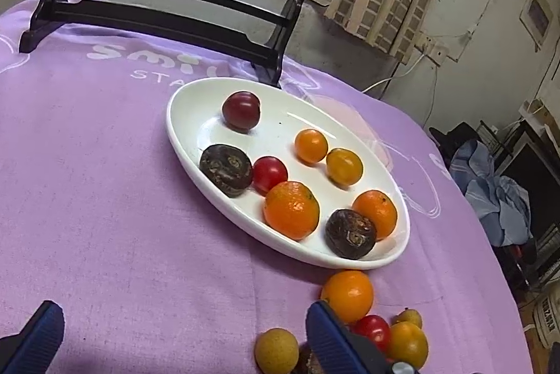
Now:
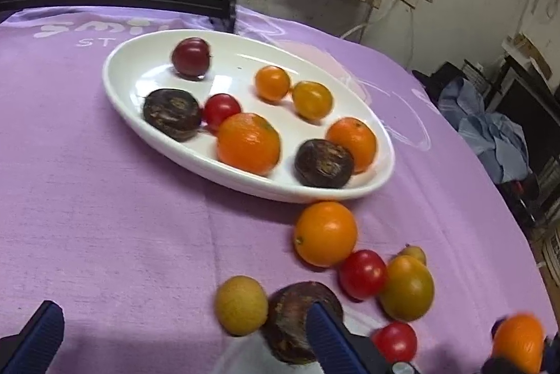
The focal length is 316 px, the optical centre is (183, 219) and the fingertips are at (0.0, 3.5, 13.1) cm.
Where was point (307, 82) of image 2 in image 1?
[342, 150]
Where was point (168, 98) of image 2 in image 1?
[225, 155]
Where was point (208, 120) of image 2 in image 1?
[256, 179]
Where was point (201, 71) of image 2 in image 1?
[250, 125]
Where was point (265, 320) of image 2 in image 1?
[296, 366]
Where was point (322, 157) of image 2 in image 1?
[351, 228]
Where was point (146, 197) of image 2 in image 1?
[199, 247]
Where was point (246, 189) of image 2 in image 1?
[286, 251]
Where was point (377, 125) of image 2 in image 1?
[398, 197]
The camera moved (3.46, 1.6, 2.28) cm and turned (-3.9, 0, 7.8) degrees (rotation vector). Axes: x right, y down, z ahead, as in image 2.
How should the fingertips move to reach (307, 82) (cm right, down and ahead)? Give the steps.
Same point in image 1: (342, 150)
Lens distortion: too large to triangulate
Estimated depth ≈ 25.7 cm
Right of the camera ≈ 11.4 cm
Down from the camera ≈ -12.6 cm
From the fingertips = (right, down, depth) - fingertips = (11.4, -12.6, 25.7) - (0.0, 3.5, 13.1) = (11.4, -16.1, 12.6) cm
Would the fingertips close on that exact spot? no
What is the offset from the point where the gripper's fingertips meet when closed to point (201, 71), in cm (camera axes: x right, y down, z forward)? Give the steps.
Same point in image 1: (250, 125)
Lens distortion: large, but it has little effect on this depth
With the camera's turn undone = (250, 125) rotated by (3.9, 0, -7.8) degrees = (236, 93)
Shift in x = 236 - 201 = 35 px
Pixels from centre = 236 - 183 = 53 px
Depth = (focal length * move right - pixels from centre * move ahead) / shift = (316 * 3.46 - 53 * 2.28) / 35 = (1093.36 - 120.84) / 35 = 972.52 / 35 = 27.8 cm
Right of the camera ≈ 1.7 cm
Down from the camera ≈ -14.1 cm
From the fingertips = (right, down, depth) - fingertips = (1.7, -14.1, 27.8) - (0.0, 3.5, 13.1) = (1.7, -17.6, 14.7) cm
Would the fingertips close on that exact spot? no
